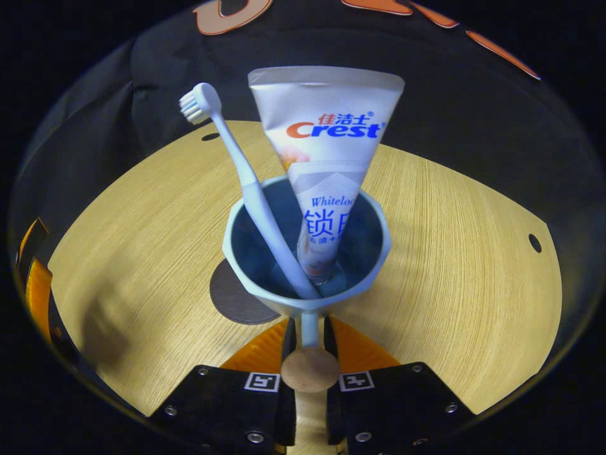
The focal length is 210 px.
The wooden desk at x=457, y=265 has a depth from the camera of 21cm.
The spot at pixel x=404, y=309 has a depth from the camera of 18cm.
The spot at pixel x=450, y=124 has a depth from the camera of 28cm.
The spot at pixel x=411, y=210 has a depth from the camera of 28cm.
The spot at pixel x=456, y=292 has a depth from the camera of 19cm.
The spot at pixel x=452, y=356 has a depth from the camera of 13cm.
